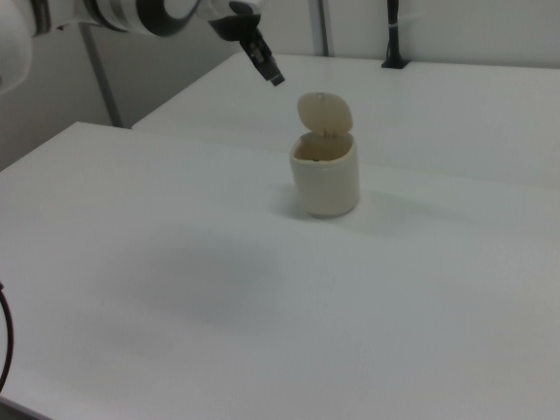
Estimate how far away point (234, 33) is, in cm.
86.0
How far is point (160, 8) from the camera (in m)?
0.699
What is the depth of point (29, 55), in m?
0.581
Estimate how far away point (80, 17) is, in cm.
75.4
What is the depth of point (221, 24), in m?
0.844
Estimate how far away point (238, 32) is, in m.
0.860
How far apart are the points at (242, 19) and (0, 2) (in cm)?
35.6
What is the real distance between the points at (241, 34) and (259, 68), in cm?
5.7
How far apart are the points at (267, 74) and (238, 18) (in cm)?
10.8
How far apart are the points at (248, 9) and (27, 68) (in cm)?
31.2
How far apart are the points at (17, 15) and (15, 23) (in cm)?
1.5
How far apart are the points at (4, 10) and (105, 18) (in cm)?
19.8
